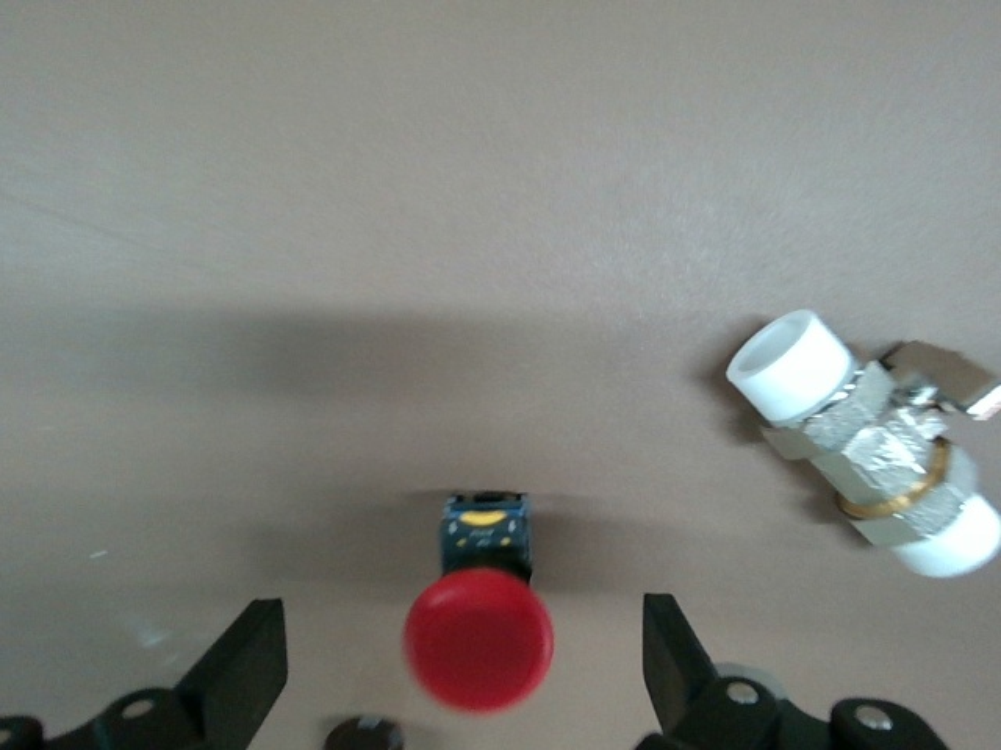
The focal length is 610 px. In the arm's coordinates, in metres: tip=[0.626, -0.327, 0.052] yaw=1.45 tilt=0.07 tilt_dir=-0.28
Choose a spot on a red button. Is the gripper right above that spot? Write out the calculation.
Red button: pixel (480, 638)
Going straight down, the gripper lands at: (467, 610)
Offset right in the image ≈ 0.004 m
Offset up in the image ≈ 0.000 m
Image right, in the arm's axes = (cos(yaw), sin(yaw)) = (cos(1.45), sin(1.45)) = (0.121, 0.993)
Image up, in the arm's axes = (-sin(yaw), cos(yaw)) = (-0.993, 0.121)
Move = offset right × image right + offset up × image up = 0.004 × (0.121, 0.993) + 0.000 × (-0.993, 0.121) = (0.000, 0.004) m
New position = tip + move = (0.626, -0.327) + (0.000, 0.004) = (0.626, -0.323) m
Length of the move = √(0.000² + 0.004²) = 0.004 m
Lined up (within 0.02 m)? 0.004 < 0.02, so yes
